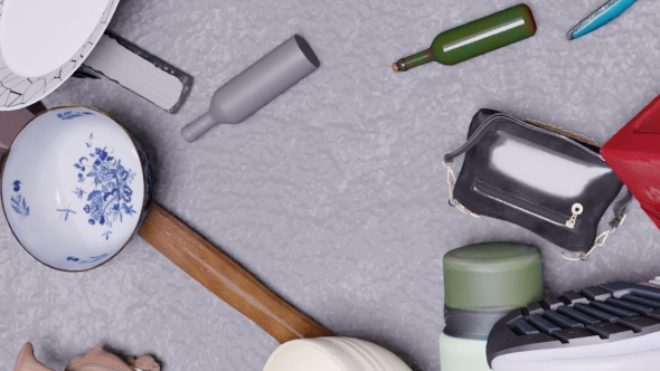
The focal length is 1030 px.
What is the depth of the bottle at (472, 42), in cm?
72.1
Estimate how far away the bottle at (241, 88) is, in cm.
74.8
